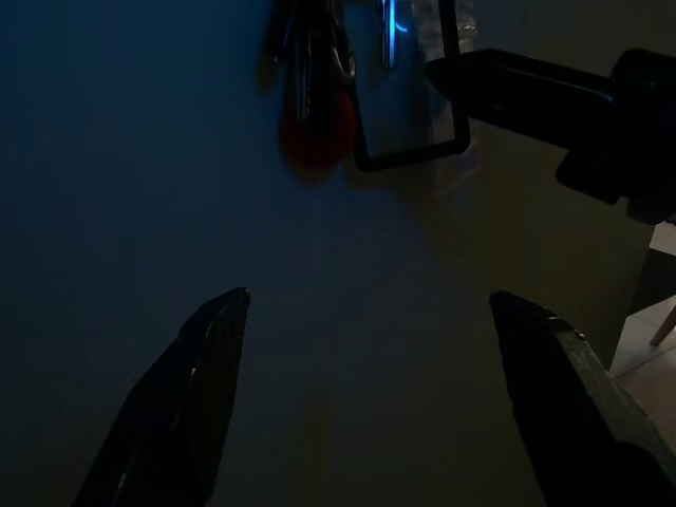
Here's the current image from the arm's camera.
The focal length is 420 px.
Ranking the spot at pixel 413,42 and the spot at pixel 220,445 by distance from the camera, which comes out farther? -> The spot at pixel 413,42 sits farther back.
Give me the range from the camera to the spot at pixel 209,475. Use centimeters. -> Roughly 8 centimetres.
Distance of the spot at pixel 210,362 from the lens in centimeters? -> Somewhere near 8 centimetres.
